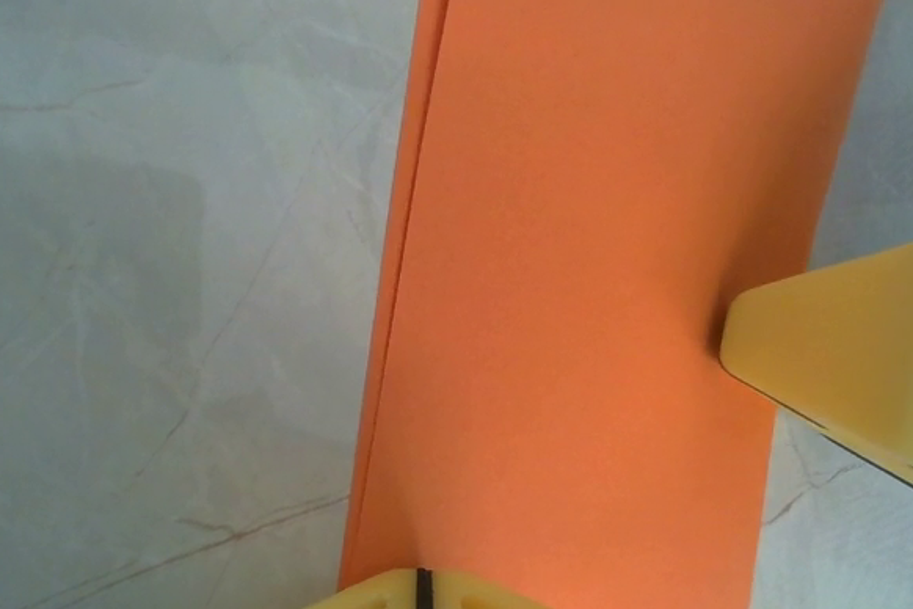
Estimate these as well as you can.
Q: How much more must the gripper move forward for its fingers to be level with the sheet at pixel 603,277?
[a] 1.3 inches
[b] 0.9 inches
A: a
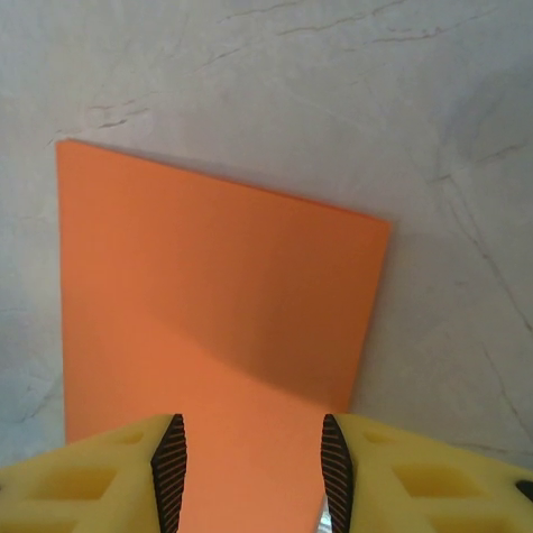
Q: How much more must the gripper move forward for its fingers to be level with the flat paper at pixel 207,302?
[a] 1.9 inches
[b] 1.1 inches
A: b
